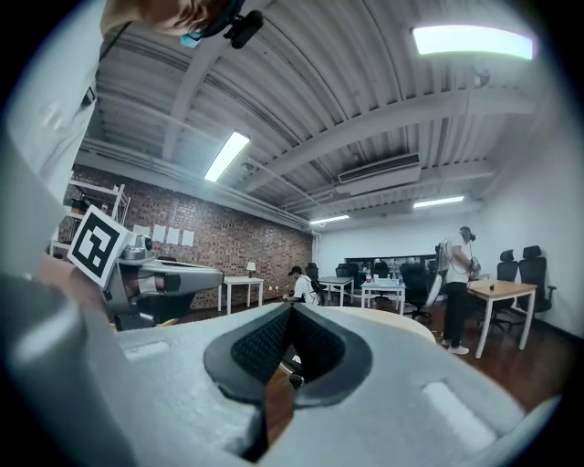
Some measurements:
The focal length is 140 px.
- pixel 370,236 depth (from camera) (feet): 14.3
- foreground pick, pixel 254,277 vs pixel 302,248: pixel 254,277
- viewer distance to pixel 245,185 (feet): 9.4
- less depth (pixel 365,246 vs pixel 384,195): pixel 384,195
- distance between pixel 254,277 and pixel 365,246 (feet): 12.1
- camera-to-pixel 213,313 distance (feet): 7.4
